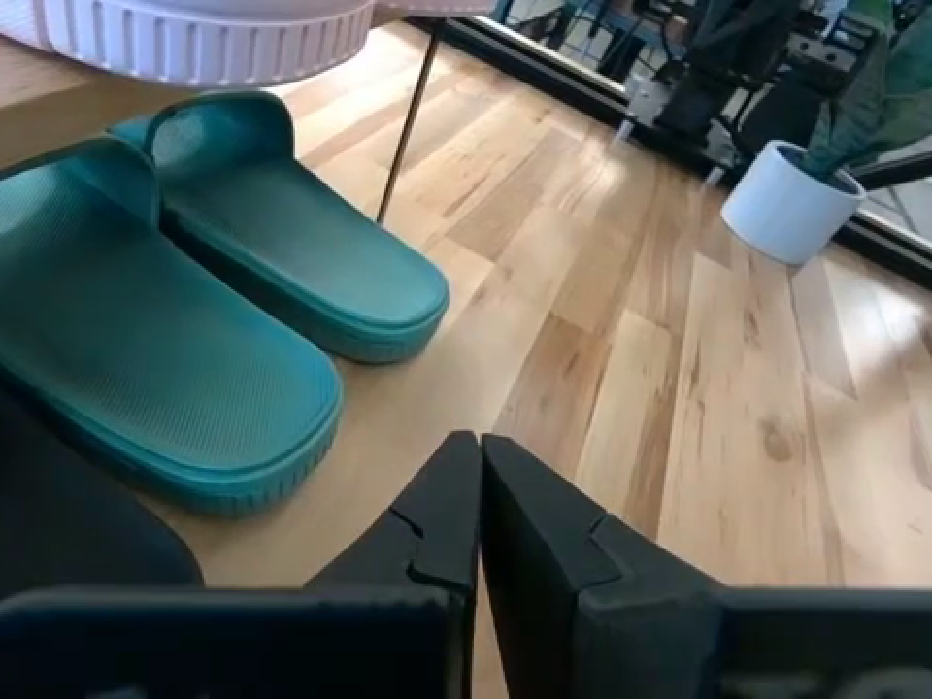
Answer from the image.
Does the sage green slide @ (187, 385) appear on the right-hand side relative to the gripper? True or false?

False.

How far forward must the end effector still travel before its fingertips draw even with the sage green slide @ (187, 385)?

12.6 cm.

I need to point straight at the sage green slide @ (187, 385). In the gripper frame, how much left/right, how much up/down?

10.4 cm left, 3.8 cm down.

